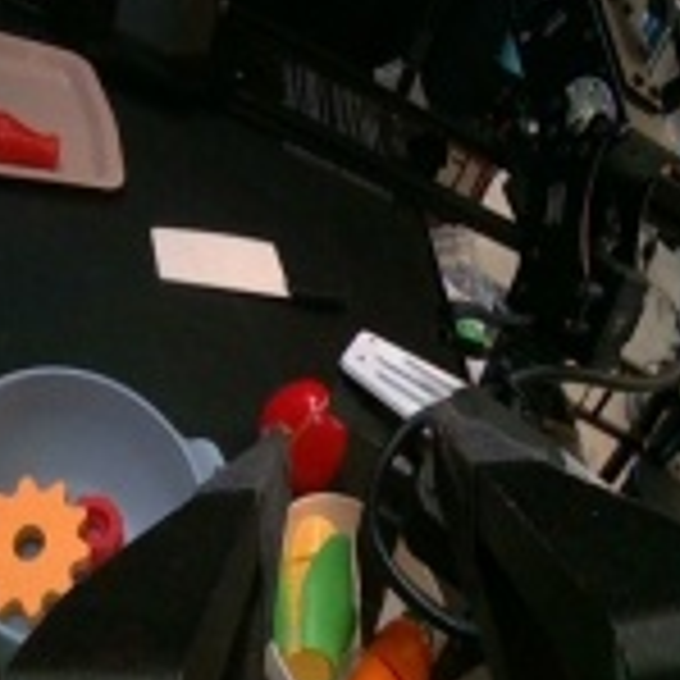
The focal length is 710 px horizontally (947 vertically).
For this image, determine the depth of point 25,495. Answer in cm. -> 33.0cm.
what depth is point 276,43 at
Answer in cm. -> 86.0cm.
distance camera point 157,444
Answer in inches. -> 14.0in.
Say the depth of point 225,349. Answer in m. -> 0.500m.
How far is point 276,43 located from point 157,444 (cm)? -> 59.2cm.
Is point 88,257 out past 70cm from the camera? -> No.
